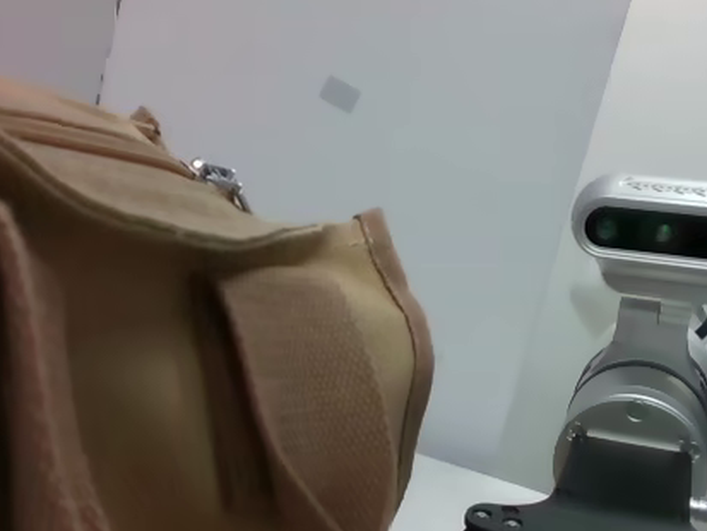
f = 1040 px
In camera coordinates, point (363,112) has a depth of 81.4 cm.
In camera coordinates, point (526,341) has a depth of 79.8 cm.
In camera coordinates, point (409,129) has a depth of 80.5 cm.
